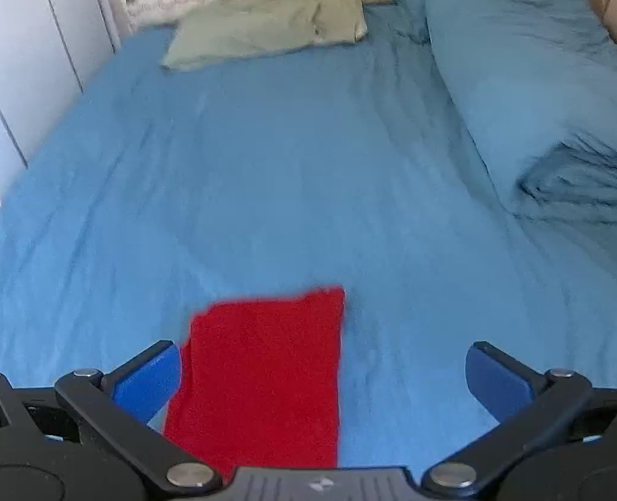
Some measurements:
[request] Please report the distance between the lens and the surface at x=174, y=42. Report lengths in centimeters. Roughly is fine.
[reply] 144
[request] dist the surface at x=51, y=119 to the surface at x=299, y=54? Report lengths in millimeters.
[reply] 921
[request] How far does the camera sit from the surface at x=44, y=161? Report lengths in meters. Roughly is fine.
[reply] 1.10
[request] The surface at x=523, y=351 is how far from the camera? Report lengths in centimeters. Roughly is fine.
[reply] 55
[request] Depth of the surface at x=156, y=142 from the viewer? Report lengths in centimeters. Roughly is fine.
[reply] 112
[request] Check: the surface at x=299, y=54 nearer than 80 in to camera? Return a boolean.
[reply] True
